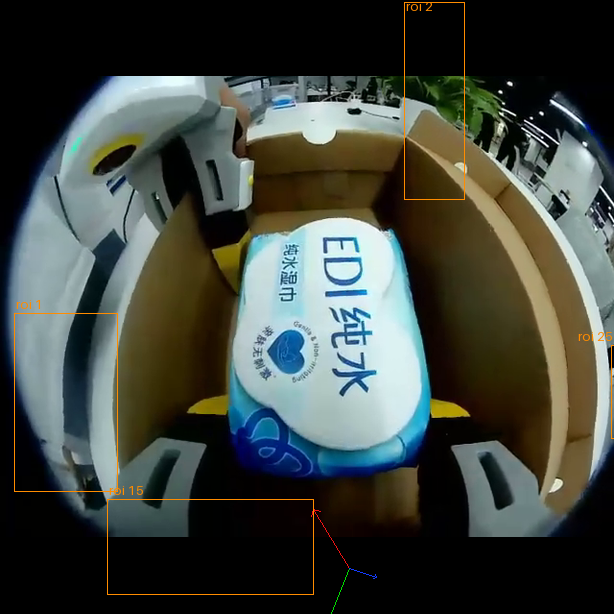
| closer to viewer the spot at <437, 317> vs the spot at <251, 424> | The spot at <251, 424>. |
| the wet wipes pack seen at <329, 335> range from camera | 75 millimetres. |
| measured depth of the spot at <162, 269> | 73 millimetres. |
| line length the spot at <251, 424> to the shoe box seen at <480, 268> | 125 millimetres. |
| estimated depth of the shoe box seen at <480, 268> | 75 millimetres. |
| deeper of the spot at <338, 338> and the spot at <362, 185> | The spot at <362, 185>. |
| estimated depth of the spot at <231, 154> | 75 millimetres. |
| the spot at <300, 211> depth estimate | 193 millimetres. |
